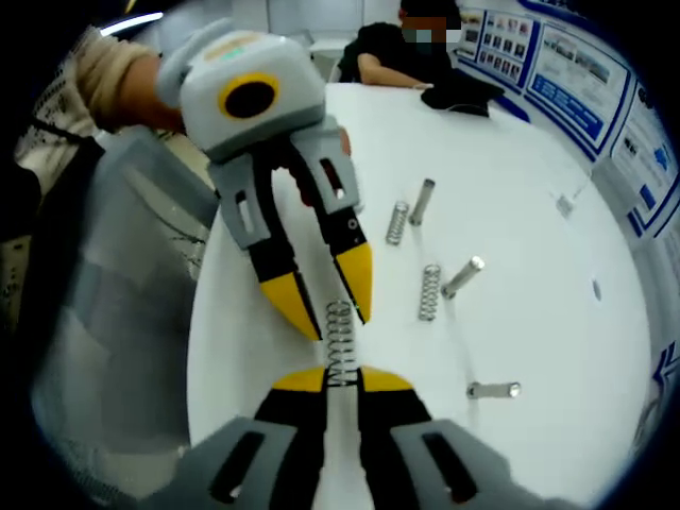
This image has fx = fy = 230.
With pixel (441, 300) set to zero depth, pixel (392, 174) sits at 85 mm.
Pixel (346, 109) appears at a camera distance of 388 mm.
Pixel (524, 210) and pixel (409, 321) sit about 274 mm from each other.
How much farther pixel (524, 210) is than pixel (409, 321) from the camera: 77 mm.
